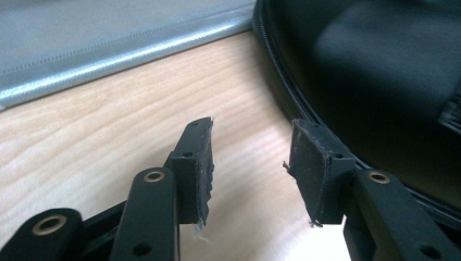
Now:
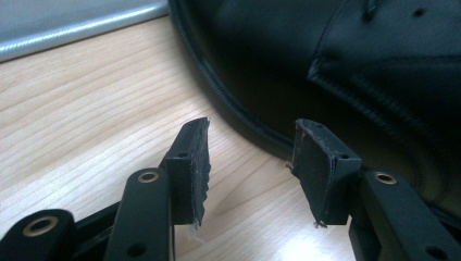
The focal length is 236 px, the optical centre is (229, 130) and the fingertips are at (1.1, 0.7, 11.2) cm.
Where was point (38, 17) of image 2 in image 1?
[126, 34]
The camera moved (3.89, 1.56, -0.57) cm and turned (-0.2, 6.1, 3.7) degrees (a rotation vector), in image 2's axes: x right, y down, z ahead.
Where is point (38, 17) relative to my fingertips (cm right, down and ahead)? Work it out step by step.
In image 1: (126, 34)
Lens distortion: small
Corrected for the turn = (126, 34) rotated by (0.2, -6.1, -3.7) degrees = (88, 36)
Parallax in x = 88 − 38 = 50 px
Pixels from centre = 88 − 229 = -141 px
Depth = (focal length × move right − pixels from centre × move ahead) ÷ parallax = (236 × 3.89 − (-141) × (-0.57)) ÷ 50 = (918.04 − 80.37) ÷ 50 = 837.67 ÷ 50 = 16.8 cm
Right of the camera = (x − centre x) × depth ÷ focal length = (38 − 229) × 16.8 ÷ 236 = -13.6 cm
Down from the camera = (y − centre y) × depth ÷ focal length = (17 − 130) × 16.8 ÷ 236 = -8.0 cm
Offset = (right, down, depth) − fingertips = (-13.6, -8.0, 16.8) − (1.1, 0.7, 11.2) = (-14.7, -8.7, 5.6) cm
If I closed now, would that point be between the fingertips? no
